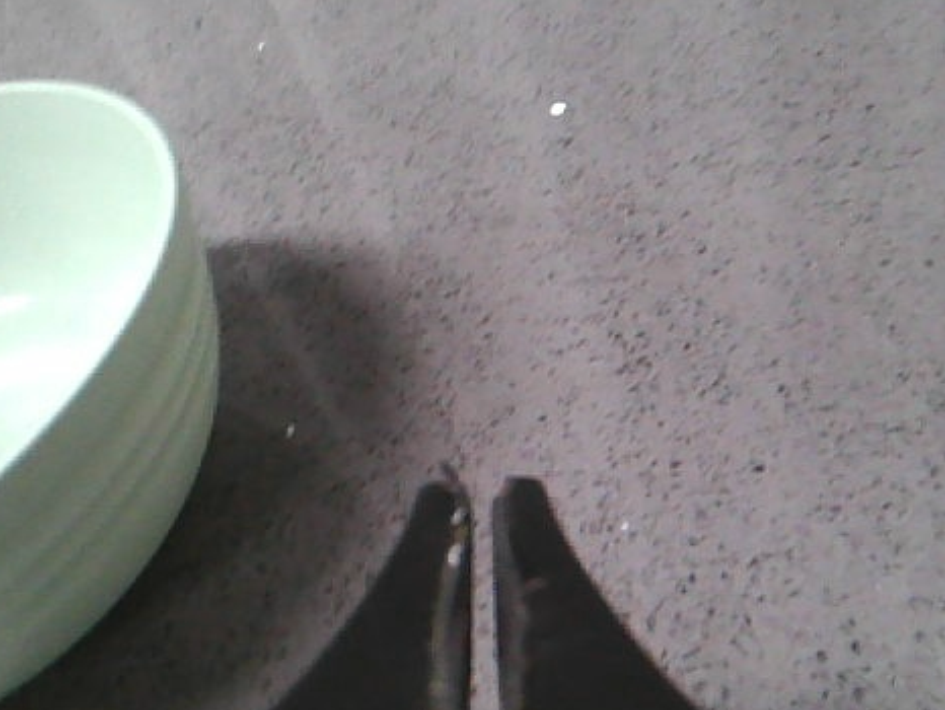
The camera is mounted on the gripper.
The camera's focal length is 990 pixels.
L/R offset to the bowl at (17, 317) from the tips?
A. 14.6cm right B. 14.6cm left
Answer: B.
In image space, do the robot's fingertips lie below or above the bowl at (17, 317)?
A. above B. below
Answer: B.
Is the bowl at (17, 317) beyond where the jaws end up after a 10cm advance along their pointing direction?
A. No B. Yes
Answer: B.
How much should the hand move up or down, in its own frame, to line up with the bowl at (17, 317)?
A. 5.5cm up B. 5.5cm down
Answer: B.
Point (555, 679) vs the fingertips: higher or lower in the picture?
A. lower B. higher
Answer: A.
